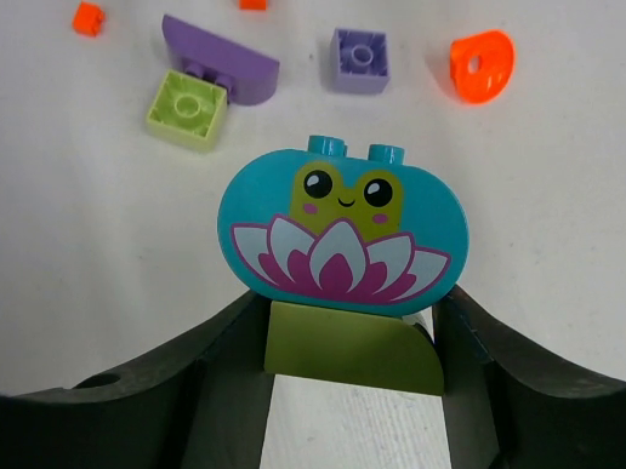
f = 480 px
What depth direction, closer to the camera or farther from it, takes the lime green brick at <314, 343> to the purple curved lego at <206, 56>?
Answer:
Farther.
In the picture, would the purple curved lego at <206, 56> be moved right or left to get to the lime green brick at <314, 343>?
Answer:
Right.
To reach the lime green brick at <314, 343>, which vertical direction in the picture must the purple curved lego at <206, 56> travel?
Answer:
Down.
